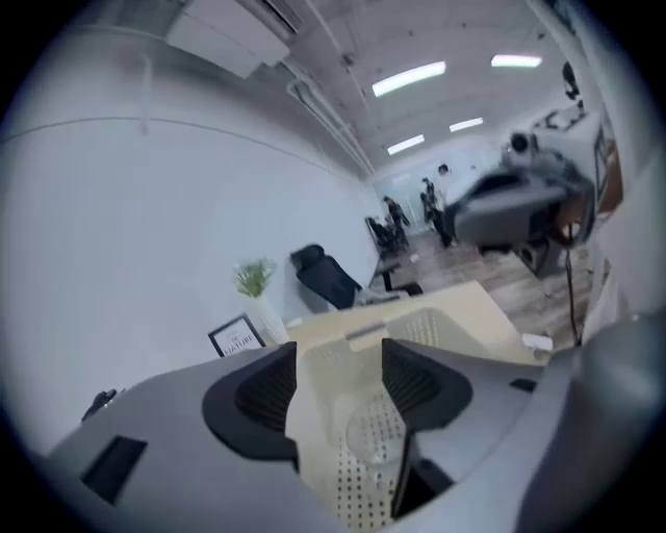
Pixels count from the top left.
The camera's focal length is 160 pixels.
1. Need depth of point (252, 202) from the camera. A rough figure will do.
984 mm
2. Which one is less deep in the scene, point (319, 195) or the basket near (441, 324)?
the basket near (441, 324)
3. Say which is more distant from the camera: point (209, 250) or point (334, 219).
point (334, 219)
